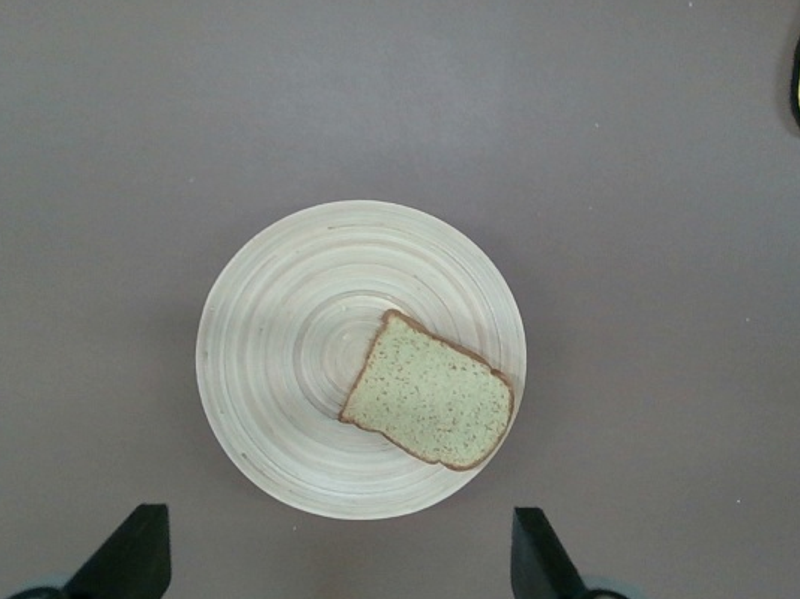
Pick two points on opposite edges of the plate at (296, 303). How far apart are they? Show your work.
Real size ≈ 29.9 cm
Edge pixels: (361, 200), (361, 519)
Apparent size = 519 - 200 = 319 px
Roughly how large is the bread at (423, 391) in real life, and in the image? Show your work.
Real size ≈ 13.8 cm
Edge pixels: (366, 364), (504, 431)
Apparent size = √((504 - 366)² + (431 - 364)²) = 153 px
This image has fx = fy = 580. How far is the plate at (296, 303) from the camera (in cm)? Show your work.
Depth = focal length · real size / apparent size = 580 · 29.9 / 319 = 54.4 cm
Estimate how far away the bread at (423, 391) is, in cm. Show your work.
Depth = focal length · real size / apparent size = 580 · 13.8 / 153 = 52.3 cm
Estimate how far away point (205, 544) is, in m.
0.595
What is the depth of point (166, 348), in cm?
55.8
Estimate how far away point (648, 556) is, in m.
0.604
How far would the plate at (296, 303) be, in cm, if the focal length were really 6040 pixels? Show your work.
Depth = focal length · real size / apparent size = 6040 · 29.9 / 319 = 566.1 cm
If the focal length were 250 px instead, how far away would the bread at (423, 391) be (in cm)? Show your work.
Depth = focal length · real size / apparent size = 250 · 13.8 / 153 = 22.5 cm
